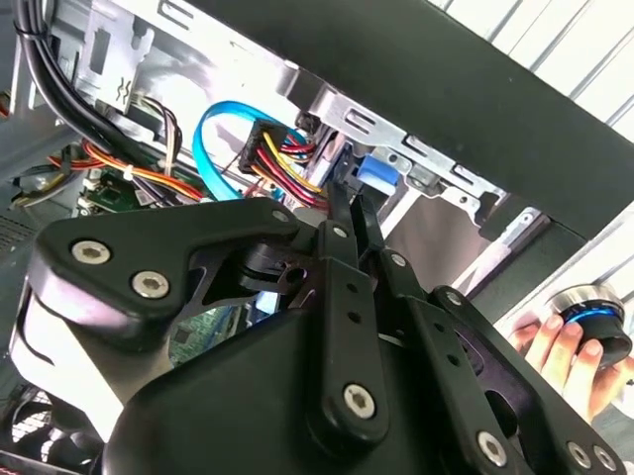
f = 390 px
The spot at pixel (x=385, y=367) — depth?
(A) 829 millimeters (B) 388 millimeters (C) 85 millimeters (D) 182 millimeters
(C) 85 millimeters
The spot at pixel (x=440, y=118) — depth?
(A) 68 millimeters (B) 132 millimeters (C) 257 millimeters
(B) 132 millimeters
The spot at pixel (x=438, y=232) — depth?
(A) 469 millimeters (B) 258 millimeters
(B) 258 millimeters
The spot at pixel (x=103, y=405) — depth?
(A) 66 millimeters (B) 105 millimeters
(A) 66 millimeters
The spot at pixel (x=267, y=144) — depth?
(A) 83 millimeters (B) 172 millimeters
(B) 172 millimeters
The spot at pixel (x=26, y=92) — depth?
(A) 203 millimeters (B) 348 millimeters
(A) 203 millimeters
